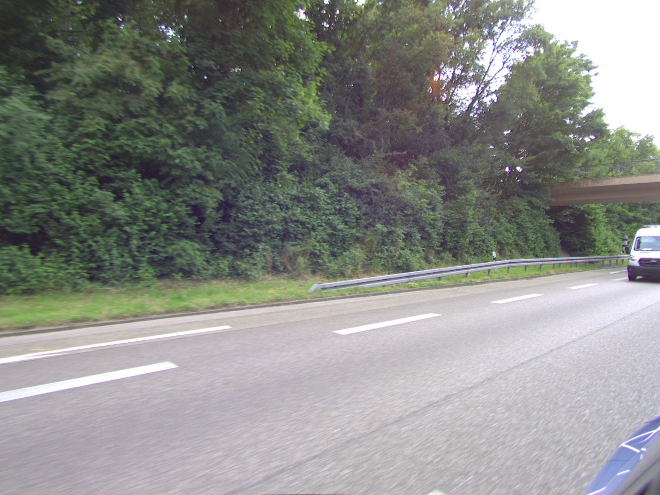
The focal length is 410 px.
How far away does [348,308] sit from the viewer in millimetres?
9550

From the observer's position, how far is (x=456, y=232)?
21.8 meters

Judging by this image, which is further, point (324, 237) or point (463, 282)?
point (463, 282)

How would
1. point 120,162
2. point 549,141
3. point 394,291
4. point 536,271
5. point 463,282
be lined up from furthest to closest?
point 549,141 → point 536,271 → point 463,282 → point 394,291 → point 120,162

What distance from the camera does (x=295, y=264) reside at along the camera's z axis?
45.6 feet

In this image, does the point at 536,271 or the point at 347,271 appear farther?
the point at 536,271

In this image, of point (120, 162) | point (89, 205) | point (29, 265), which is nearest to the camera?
point (29, 265)

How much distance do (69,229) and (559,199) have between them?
3531 cm

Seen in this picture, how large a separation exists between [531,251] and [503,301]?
1854cm

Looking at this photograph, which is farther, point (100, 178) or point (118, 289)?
point (100, 178)

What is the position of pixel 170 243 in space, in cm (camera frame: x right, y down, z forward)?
(-435, -10, 1095)

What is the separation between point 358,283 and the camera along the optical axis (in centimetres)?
1233

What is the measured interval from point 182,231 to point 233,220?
2021 millimetres

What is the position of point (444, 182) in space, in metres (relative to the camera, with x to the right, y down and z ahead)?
(6.51, -3.56, 23.70)

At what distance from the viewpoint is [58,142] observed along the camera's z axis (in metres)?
9.34

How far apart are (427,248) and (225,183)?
11.0 m

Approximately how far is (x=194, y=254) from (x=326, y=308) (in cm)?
412

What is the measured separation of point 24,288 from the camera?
325 inches

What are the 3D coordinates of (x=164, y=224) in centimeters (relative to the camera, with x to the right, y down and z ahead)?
(-439, -59, 1060)

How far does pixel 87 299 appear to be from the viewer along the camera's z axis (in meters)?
8.29

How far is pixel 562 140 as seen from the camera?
95.0ft

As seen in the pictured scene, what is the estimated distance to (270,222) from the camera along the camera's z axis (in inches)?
525

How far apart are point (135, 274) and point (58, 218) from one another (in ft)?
7.01
